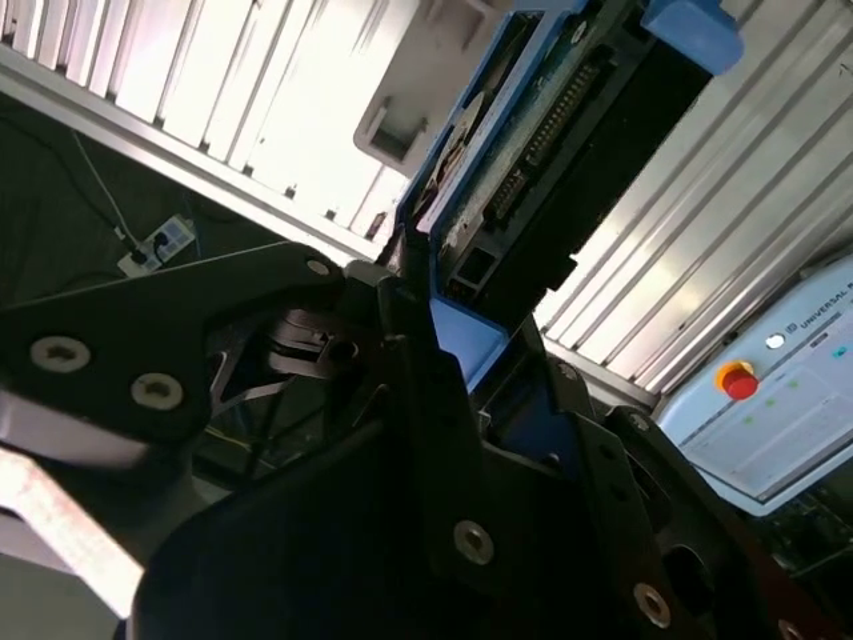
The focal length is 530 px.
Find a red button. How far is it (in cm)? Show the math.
Position in the image: (739, 383)
Edges: (728, 373), (750, 395)
Size in the image = sqrt((750 - 728)^2 + (395 - 373)^2) = 31 px
Physical size: about 3.0 cm
Distance = focal length * physical size / size in the image = 530 * 3.0 / 31 = 51.3 cm
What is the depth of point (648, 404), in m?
0.586
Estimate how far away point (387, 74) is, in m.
0.413
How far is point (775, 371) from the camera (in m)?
0.518
